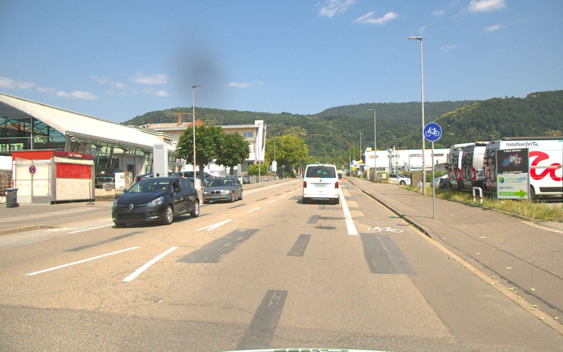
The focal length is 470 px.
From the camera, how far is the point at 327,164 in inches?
919

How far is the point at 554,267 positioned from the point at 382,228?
6.66 m

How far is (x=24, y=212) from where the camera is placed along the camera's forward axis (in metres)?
21.7

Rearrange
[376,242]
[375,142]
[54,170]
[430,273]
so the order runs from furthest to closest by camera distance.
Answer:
1. [375,142]
2. [54,170]
3. [376,242]
4. [430,273]

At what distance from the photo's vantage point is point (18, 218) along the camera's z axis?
19.0 metres

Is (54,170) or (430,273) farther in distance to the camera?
(54,170)

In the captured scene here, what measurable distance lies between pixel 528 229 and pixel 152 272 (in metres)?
9.29

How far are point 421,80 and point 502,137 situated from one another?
10.4 metres

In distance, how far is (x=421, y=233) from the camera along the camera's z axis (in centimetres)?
1306

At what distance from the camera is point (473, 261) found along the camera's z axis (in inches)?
347

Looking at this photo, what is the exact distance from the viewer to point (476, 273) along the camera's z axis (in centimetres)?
780

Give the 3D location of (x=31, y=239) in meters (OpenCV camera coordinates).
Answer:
(-6.82, 1.68, 12.67)

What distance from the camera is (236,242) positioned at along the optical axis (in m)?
10.7

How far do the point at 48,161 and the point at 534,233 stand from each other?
78.3 feet

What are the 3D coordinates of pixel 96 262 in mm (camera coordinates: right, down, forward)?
(-3282, 1476, 8212)

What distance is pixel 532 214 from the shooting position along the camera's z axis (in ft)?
45.1

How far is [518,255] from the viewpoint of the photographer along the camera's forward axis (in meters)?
8.71

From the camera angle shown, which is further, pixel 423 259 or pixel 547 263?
pixel 423 259

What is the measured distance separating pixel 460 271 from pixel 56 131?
37.5 m

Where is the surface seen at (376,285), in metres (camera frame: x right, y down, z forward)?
(1.29, 1.53, 6.79)

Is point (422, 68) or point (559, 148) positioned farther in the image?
point (422, 68)

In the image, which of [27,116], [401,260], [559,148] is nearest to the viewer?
[401,260]

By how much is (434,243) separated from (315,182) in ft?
41.0
